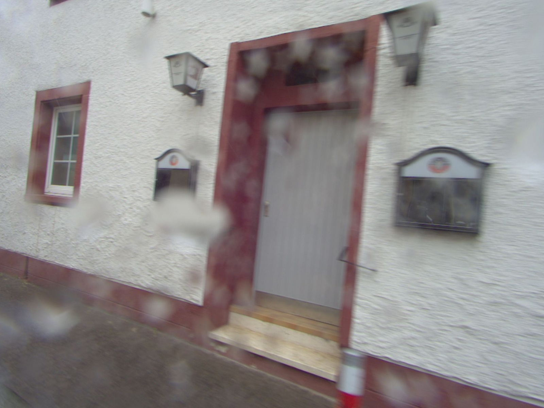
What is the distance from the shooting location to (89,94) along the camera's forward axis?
169 inches

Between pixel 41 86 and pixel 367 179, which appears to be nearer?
pixel 367 179

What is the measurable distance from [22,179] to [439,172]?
5.56 m

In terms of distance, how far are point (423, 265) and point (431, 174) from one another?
60 cm

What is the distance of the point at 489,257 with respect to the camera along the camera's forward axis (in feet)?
7.24

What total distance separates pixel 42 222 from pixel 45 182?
0.71m

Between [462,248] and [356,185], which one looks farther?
[356,185]

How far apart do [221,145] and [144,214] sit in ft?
3.97

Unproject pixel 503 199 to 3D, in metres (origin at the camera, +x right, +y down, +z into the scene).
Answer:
(1.47, -0.03, 2.21)

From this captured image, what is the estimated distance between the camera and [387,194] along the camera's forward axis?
2529 millimetres

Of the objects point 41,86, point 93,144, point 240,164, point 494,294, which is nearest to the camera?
point 494,294

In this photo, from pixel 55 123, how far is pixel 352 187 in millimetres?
4553

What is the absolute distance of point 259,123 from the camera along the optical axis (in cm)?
349

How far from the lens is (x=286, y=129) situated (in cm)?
358

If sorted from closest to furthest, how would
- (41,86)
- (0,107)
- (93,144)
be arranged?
(93,144) → (41,86) → (0,107)

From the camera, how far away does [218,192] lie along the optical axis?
3231mm

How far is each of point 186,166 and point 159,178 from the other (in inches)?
17.2

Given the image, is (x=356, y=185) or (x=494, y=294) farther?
(x=356, y=185)

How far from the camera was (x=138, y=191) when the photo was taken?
3.75 metres

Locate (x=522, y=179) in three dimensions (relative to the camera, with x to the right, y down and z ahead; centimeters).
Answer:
(156, -15, 217)

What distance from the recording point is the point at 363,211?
2550mm

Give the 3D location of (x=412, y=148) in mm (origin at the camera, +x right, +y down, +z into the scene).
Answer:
(1006, -387, 2475)

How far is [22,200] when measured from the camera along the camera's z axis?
4.89 m
